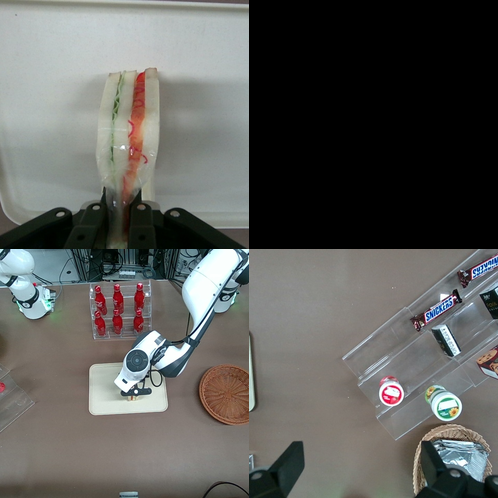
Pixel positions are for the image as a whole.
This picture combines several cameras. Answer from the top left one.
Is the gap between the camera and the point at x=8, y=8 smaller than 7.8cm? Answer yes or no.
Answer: no
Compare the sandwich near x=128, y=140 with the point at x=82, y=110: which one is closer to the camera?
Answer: sandwich near x=128, y=140
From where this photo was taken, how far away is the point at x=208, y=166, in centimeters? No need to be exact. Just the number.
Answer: 24
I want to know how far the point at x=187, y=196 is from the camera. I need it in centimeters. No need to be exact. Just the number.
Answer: 26
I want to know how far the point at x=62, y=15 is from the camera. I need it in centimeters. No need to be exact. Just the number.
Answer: 19
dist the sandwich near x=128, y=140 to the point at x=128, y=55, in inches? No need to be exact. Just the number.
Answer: 4
